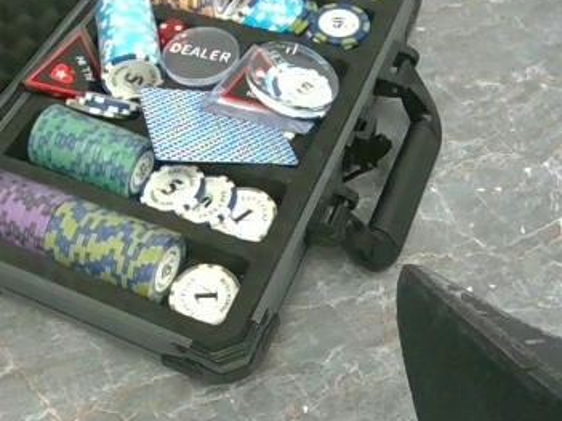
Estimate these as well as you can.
Judge whether the point at <402, 96> lies more than 110 cm away from the camera. (Y/N) N
Check whether the distance from the camera to the point at <181, 287> exceeds 51 cm. (Y/N) N
How far back from the point at <40, 100> is the point at <532, 68> along the optical axis (centimeters)? 8.7 cm
